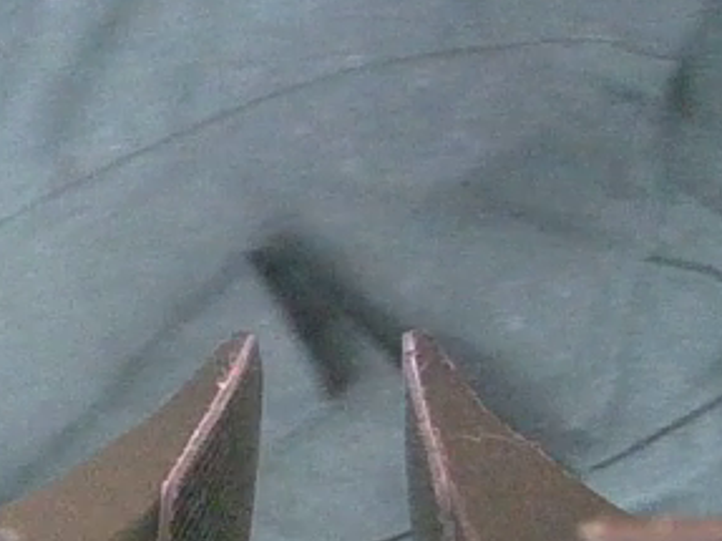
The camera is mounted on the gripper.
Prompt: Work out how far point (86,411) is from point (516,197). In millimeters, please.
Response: Around 112 mm.

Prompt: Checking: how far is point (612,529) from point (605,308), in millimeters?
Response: Around 171 mm.

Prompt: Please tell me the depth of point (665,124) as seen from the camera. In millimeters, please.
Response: Around 186 mm.

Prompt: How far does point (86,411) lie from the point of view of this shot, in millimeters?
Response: Around 232 mm.

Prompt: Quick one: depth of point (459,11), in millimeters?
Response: Around 188 mm.

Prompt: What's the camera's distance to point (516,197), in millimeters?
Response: Around 195 mm.

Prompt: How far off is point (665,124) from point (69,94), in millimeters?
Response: Around 126 mm.

